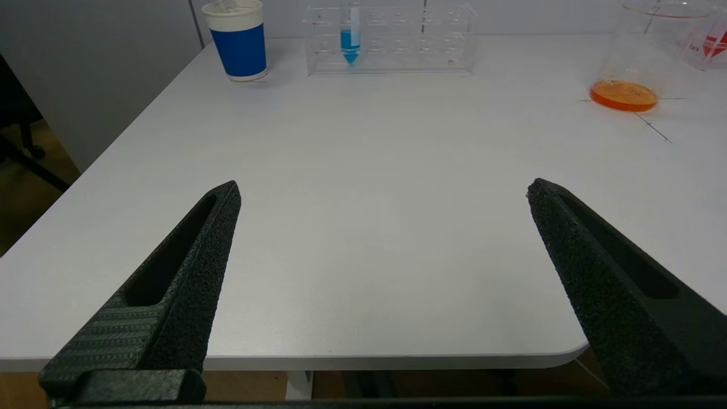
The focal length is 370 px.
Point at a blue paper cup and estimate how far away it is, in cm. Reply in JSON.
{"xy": [235, 26], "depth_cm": 46.9}
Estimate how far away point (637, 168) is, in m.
0.35
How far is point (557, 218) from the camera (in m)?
0.10
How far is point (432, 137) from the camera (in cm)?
39.7
